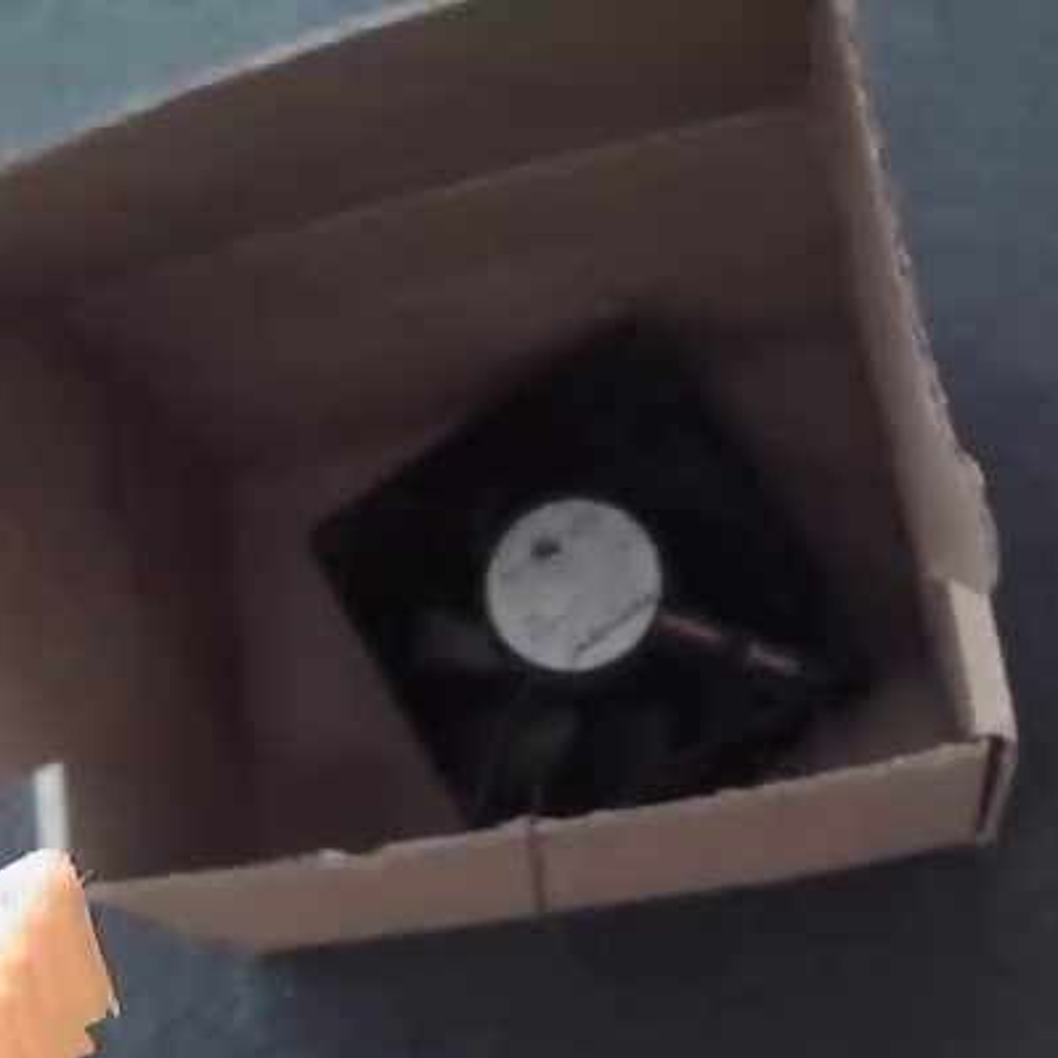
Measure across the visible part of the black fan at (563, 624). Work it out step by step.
Actual span ~ 9.1 cm
Edge pixels: (411, 716), (770, 501)
Span in the image = sqrt((770 - 411)**2 + (716 - 501)**2) = 418 px
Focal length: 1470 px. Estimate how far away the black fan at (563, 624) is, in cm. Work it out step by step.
Depth = focal length * actual span / span in the image = 1470 * 9.1 / 418 = 32.0 cm
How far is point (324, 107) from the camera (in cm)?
21.4
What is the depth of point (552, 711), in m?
0.313
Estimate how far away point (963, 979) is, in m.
0.301
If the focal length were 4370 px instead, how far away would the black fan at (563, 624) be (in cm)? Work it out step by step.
Depth = focal length * actual span / span in the image = 4370 * 9.1 / 418 = 95.1 cm
